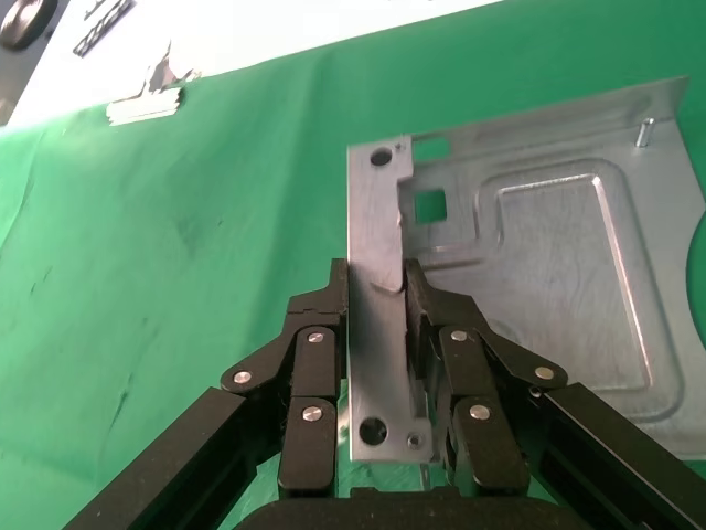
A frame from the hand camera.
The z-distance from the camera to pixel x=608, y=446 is 3.1 in.
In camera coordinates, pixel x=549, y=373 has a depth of 3.8 in.
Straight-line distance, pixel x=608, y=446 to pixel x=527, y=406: 0.8 in.
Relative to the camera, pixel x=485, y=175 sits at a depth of 7.0 in.
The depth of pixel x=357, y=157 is 6.6 in.
